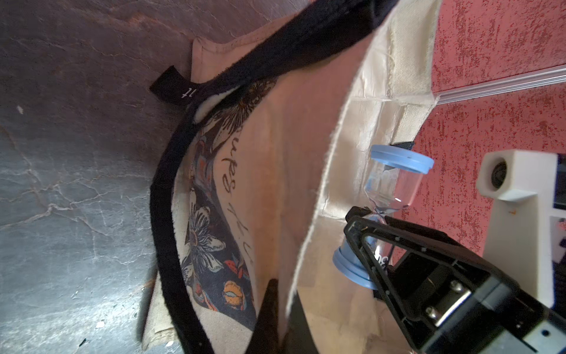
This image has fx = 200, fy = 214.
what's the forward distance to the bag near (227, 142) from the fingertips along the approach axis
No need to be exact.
Estimated 0.06 m.

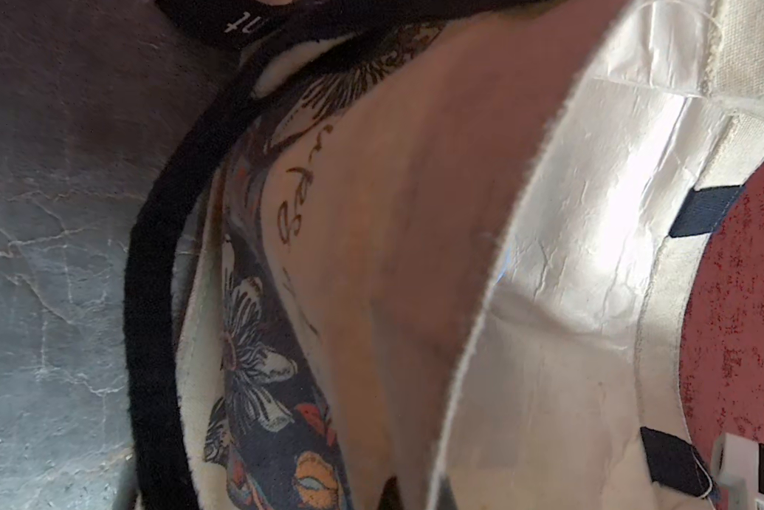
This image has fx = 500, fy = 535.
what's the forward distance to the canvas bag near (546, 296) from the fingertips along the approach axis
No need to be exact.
Estimated 0.23 m.

